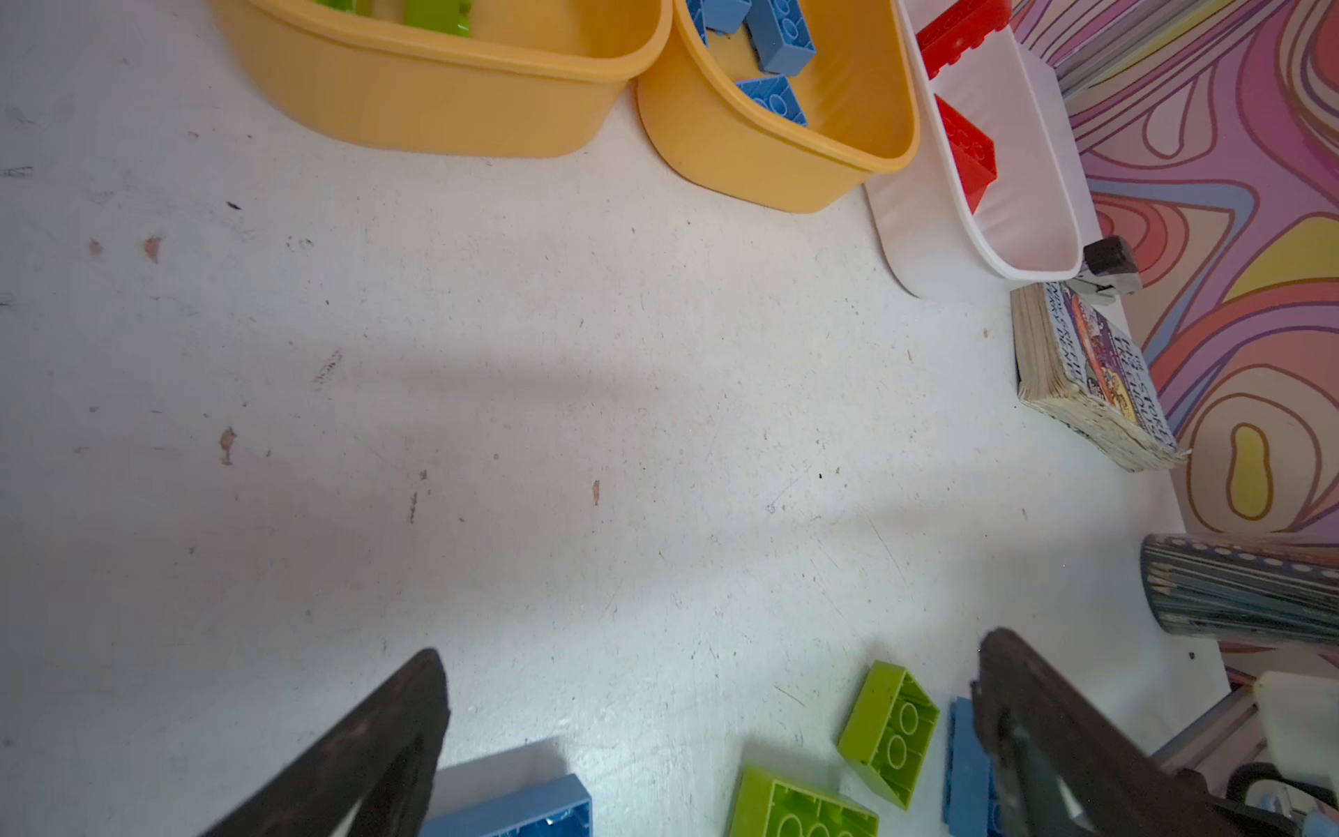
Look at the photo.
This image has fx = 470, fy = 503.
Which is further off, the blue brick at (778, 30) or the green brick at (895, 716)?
The blue brick
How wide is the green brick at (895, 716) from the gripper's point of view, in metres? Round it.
0.04 metres
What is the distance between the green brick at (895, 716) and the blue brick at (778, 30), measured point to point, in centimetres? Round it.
37 centimetres
